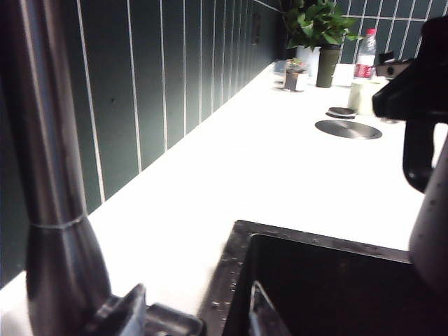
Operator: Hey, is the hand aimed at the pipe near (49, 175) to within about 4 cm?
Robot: no
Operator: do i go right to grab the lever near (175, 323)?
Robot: no
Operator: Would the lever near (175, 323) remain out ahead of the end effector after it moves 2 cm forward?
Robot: yes
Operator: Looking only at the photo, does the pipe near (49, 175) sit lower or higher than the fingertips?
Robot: The pipe near (49, 175) is higher in the photo.
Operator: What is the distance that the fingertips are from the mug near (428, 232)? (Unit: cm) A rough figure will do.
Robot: approx 9 cm
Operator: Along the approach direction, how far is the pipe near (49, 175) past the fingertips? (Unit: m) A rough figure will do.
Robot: About 0.05 m, forward only.
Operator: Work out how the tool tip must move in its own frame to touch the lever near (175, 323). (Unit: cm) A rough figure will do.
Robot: It's 2 cm left, 7 cm down and 4 cm forward in the gripper's frame.
